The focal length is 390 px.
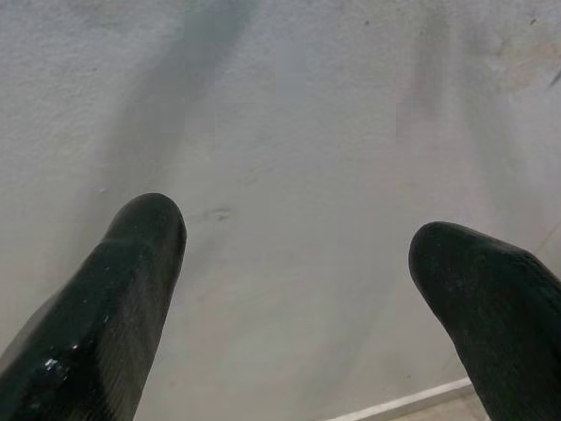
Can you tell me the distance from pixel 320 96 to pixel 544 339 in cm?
21.3

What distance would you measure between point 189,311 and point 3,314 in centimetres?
14.4

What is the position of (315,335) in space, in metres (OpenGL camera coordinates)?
(0.043, -0.156, -0.479)

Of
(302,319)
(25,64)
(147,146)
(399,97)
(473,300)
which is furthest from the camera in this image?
(302,319)

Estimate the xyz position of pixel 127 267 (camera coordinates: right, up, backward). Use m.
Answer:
(-0.027, -0.010, -0.068)

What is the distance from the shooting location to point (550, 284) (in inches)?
2.67

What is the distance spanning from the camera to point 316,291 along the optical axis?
0.410 m

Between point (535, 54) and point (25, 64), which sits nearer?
point (25, 64)

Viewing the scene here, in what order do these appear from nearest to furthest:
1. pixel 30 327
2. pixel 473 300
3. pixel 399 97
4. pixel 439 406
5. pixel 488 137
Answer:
pixel 30 327
pixel 473 300
pixel 399 97
pixel 488 137
pixel 439 406

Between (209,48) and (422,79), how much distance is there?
15.1cm

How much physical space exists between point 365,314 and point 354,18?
0.360m

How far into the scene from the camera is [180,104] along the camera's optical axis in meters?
0.224

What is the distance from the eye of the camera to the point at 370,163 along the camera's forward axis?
0.307 m

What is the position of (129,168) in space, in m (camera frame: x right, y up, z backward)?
(-0.096, 0.027, -0.242)

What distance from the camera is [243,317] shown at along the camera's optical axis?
0.398 m

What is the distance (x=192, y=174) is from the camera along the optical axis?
26.1 centimetres

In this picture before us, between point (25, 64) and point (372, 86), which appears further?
point (372, 86)

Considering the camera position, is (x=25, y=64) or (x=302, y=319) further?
(x=302, y=319)

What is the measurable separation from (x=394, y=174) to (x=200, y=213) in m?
0.165

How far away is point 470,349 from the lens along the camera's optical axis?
0.081m

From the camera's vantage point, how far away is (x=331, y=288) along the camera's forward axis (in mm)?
415

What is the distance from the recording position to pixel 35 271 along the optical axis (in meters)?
0.273
